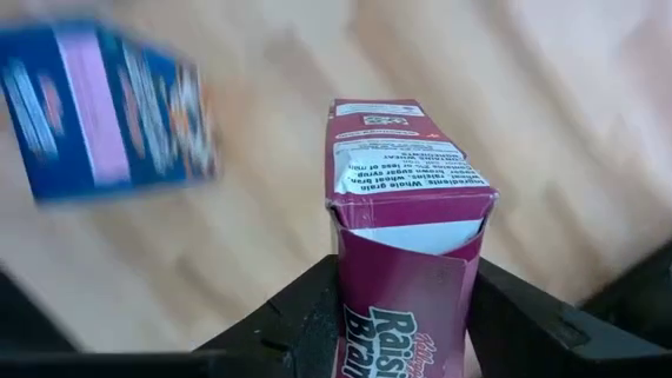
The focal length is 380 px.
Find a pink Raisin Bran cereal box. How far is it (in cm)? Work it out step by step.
Pixel: (412, 199)
Edges: (339, 262), (477, 262)
Size in the image = 477 − 339 = 138 px
True size ≈ 3.3 cm
Distance = focal length × true size / size in the image = 380 × 3.3 / 138 = 9.1 cm
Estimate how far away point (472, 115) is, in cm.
27.7
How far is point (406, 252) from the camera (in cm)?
8.6
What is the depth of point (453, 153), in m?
0.11
